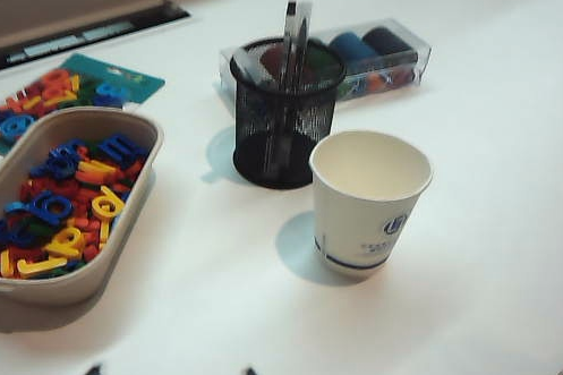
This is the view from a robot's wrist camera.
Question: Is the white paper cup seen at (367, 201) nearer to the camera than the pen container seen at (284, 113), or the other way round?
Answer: the white paper cup

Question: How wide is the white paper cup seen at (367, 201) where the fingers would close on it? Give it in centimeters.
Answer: 6.7 centimeters

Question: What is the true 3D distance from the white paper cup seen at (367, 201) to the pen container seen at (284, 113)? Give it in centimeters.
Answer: 11.1 centimeters

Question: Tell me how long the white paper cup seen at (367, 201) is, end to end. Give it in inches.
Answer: 3.7 inches

